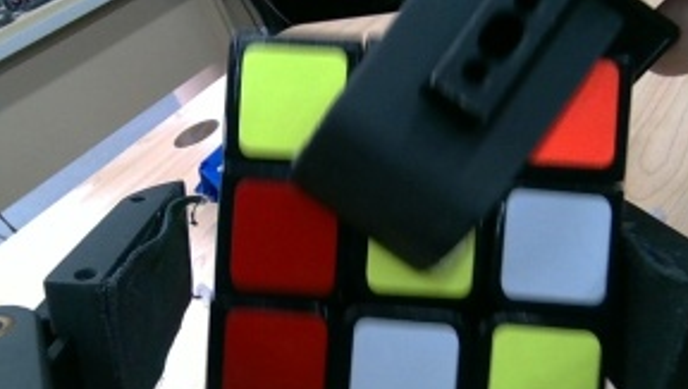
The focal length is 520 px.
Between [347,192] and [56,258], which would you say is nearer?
[347,192]

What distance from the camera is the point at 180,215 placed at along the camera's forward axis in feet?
0.297

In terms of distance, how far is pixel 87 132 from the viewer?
1555 mm

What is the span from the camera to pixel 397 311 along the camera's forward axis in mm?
85

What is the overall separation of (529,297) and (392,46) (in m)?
0.039

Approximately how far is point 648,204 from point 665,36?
15.1cm

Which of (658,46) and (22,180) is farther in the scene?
(22,180)

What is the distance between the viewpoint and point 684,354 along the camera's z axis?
0.068m

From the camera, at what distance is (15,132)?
140.1 centimetres

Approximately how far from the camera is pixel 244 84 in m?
0.074

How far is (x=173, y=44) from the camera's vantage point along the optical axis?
5.759ft

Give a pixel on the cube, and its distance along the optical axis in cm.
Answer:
(285, 237), 8.6 cm

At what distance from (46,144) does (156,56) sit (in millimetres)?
467

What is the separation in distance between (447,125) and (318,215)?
0.031m

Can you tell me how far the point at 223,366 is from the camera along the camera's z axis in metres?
0.087

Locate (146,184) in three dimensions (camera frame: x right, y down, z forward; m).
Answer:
(-0.175, -0.008, 0.451)

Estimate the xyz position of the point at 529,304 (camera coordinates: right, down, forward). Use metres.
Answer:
(0.026, 0.015, 0.074)

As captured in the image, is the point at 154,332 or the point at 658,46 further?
the point at 658,46
